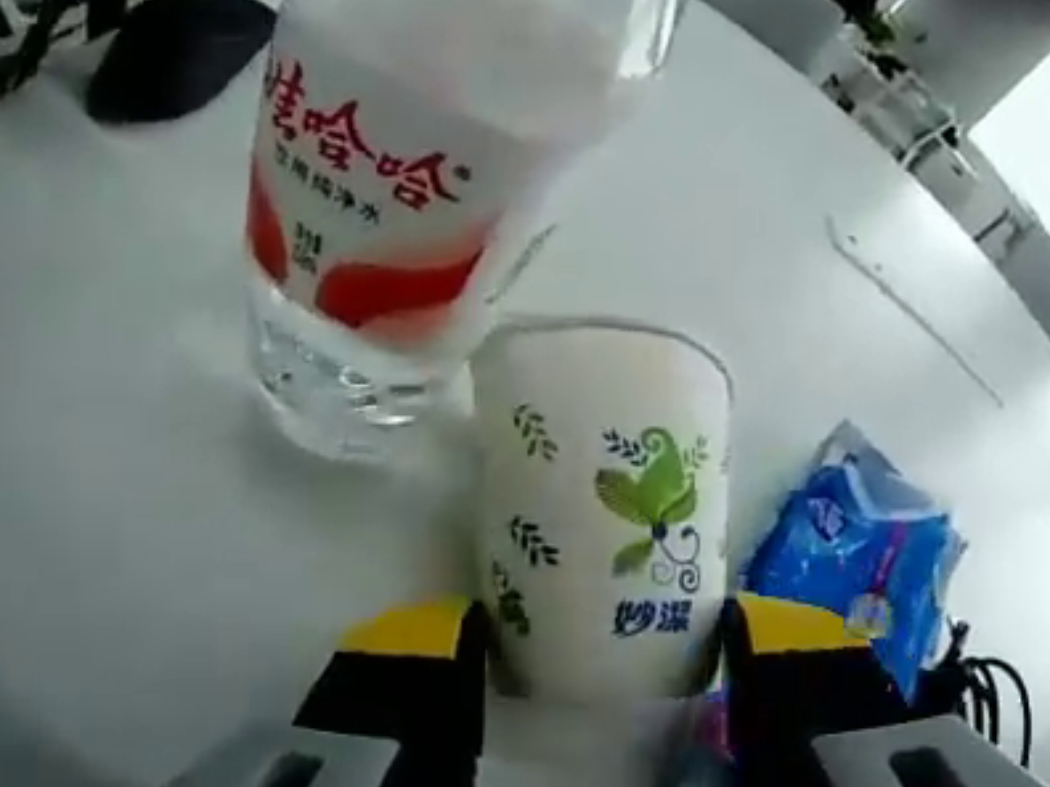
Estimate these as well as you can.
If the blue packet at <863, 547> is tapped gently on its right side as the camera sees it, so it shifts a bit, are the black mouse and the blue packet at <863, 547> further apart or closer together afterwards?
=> Closer together.
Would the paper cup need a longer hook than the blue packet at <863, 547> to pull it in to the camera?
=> No.
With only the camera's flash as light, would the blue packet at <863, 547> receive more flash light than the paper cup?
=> No.
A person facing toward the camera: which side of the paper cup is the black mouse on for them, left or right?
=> Right.
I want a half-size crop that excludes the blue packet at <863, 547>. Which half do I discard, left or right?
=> Right.
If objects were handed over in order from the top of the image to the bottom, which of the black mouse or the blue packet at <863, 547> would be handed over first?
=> The black mouse.
